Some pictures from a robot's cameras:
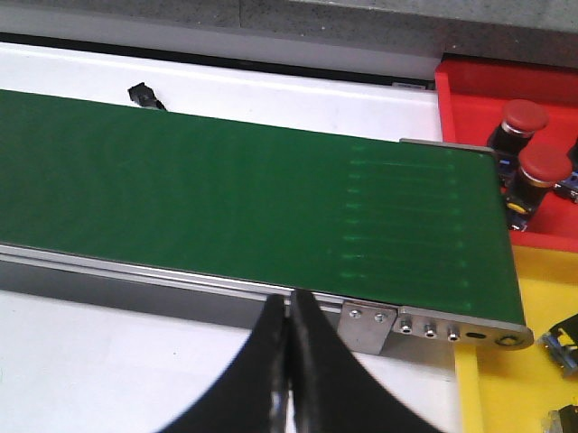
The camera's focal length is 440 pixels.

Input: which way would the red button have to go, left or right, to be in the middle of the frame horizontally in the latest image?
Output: left
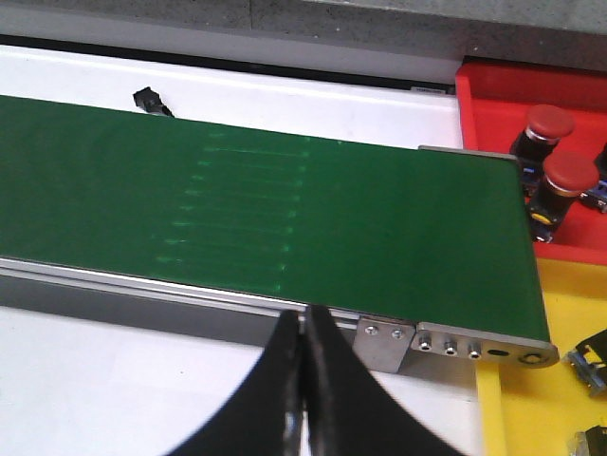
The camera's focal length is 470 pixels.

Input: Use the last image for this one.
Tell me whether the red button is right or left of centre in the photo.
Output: right
